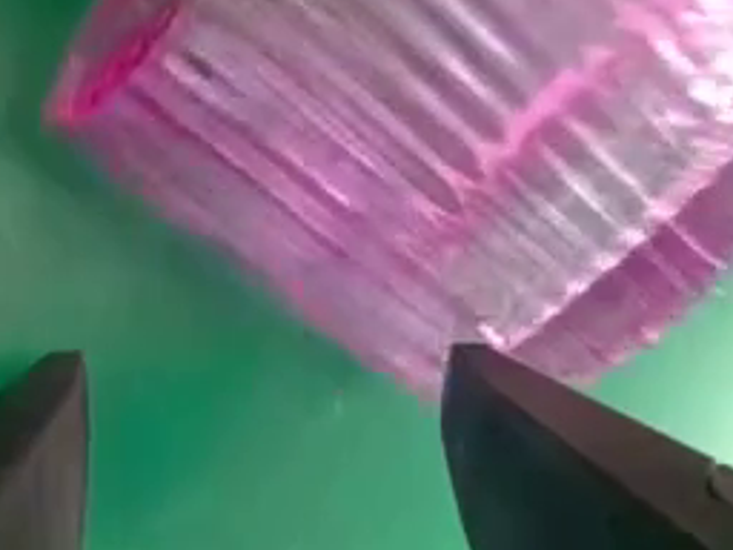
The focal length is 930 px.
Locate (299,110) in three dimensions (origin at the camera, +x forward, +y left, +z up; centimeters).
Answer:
(10.6, 0.8, 1.9)

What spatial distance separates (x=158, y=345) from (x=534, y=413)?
0.052 metres

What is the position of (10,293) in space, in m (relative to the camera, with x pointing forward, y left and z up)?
(0.108, 0.043, -0.002)

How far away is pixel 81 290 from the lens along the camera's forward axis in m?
0.114

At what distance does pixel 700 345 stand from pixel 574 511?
120 millimetres

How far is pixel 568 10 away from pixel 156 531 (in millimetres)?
81

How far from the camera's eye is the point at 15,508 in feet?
0.232

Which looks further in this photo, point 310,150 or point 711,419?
point 711,419

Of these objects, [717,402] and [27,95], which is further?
[717,402]

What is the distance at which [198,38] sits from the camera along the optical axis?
0.100 metres

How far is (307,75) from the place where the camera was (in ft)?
0.343

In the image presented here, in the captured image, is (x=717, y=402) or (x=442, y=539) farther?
(x=717, y=402)

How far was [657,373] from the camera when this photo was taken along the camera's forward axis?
0.185 metres

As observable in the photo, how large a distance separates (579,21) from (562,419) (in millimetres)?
46

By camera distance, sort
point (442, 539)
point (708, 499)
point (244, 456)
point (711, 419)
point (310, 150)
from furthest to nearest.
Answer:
point (711, 419)
point (442, 539)
point (244, 456)
point (310, 150)
point (708, 499)

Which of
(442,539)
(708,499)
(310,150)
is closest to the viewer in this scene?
(708,499)

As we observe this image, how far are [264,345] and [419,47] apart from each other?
0.156 ft

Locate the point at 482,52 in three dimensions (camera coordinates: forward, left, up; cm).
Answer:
(10.8, -1.2, 2.5)

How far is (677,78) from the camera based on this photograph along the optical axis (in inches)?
4.53

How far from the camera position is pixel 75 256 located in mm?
113

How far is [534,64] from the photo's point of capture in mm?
110

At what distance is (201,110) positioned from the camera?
103 millimetres

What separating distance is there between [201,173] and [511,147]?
3.6cm
